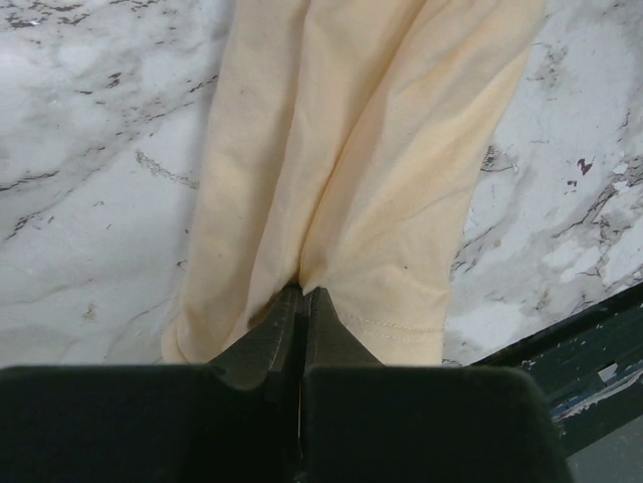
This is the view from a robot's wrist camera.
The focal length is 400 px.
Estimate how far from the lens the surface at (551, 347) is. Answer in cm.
23.8 cm
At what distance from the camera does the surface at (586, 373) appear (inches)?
10.3 in
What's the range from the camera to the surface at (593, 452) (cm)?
31.1 cm
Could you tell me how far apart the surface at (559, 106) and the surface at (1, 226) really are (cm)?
20.5 cm
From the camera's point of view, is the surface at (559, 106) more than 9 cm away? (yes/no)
Yes
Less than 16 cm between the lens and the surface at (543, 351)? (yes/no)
No
